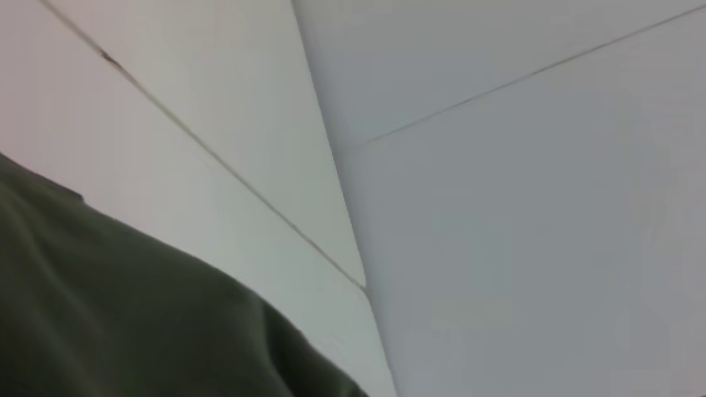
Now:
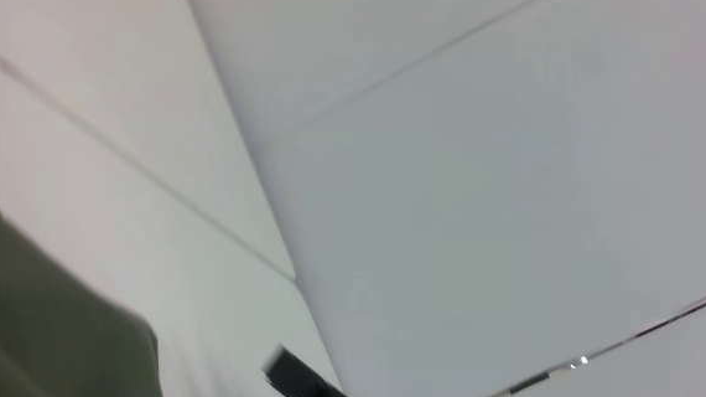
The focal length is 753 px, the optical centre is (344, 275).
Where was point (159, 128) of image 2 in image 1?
[248, 124]
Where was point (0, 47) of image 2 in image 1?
[105, 35]
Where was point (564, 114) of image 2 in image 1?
[667, 149]
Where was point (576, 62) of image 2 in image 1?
[687, 96]
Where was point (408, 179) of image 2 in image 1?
[492, 198]
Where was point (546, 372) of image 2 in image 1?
out of view
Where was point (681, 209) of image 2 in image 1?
out of view
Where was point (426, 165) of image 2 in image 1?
[513, 186]
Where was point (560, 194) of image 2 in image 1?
[653, 232]
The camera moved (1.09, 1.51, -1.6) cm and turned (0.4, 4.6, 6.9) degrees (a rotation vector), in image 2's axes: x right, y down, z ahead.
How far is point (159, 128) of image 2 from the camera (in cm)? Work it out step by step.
In image 1: (248, 124)
Lens distortion: small
Without the rotation = (248, 124) rotated by (-0.4, -4.6, -6.9) degrees = (169, 144)
Parallax in y = 144 - 128 = 16 px
Pixels from centre = 144 - 275 = -131 px
Depth = (focal length * move down - pixels from centre * move ahead) / parallax = (753 * 1.51 - (-131) * (-1.6)) / 16 = (1137.03 - 209.6) / 16 = 927.43 / 16 = 58.0 cm
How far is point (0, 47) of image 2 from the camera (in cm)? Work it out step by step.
In image 1: (105, 35)
Lens distortion: small
Without the rotation = (105, 35) rotated by (-0.4, -4.6, -6.9) degrees = (9, 68)
Parallax in y = 68 - 47 = 21 px
Pixels from centre = 68 - 275 = -207 px
Depth = (focal length * move down - pixels from centre * move ahead) / parallax = (753 * 1.51 - (-207) * (-1.6)) / 21 = (1137.03 - 331.2) / 21 = 805.83 / 21 = 38.4 cm
